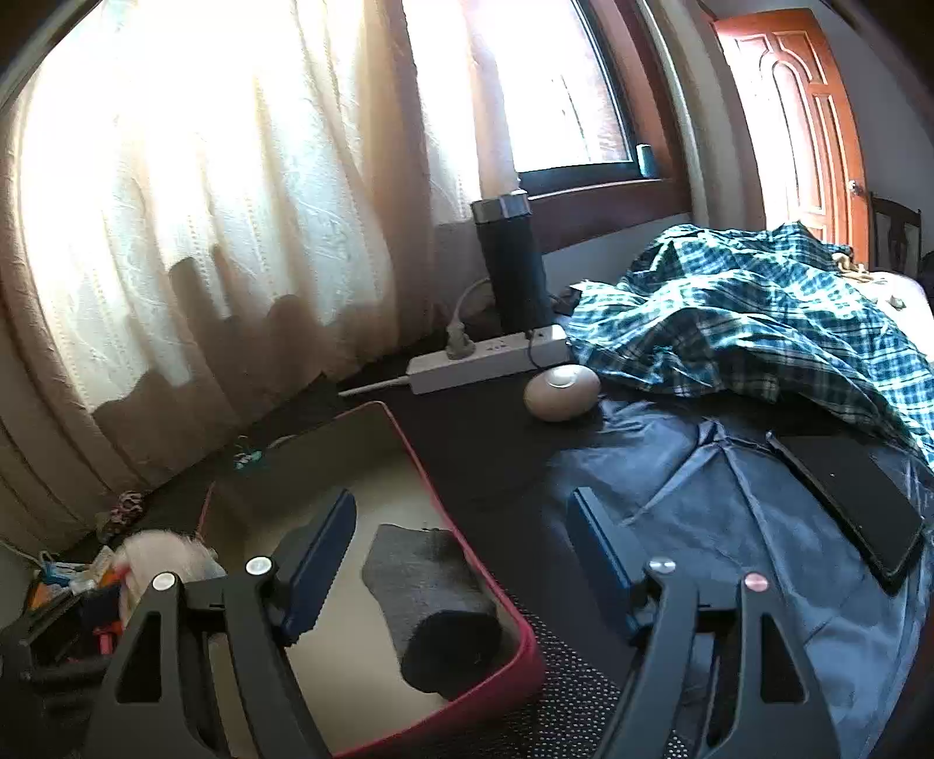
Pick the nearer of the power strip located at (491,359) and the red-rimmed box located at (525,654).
red-rimmed box
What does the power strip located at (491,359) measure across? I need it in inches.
1.8
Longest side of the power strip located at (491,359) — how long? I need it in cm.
18.3
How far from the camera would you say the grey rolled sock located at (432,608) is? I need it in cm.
12.4
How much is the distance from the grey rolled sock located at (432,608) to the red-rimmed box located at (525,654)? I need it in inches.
1.6
